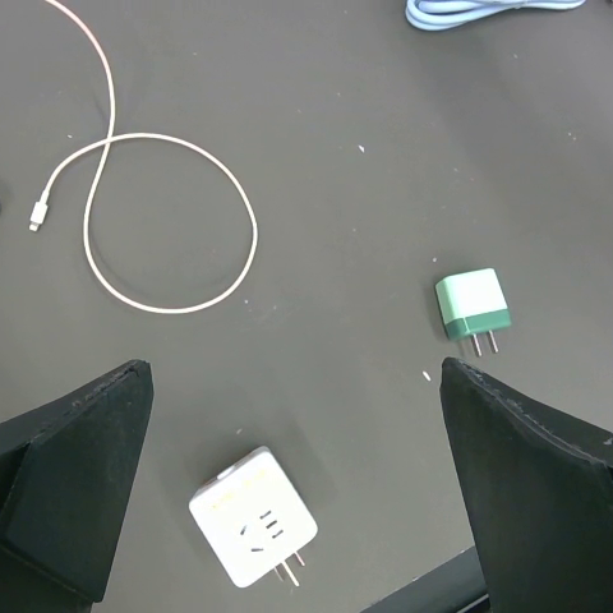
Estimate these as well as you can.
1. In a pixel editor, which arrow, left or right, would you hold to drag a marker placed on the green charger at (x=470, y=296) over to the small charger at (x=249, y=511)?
left
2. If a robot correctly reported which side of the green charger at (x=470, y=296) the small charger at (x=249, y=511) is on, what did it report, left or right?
left
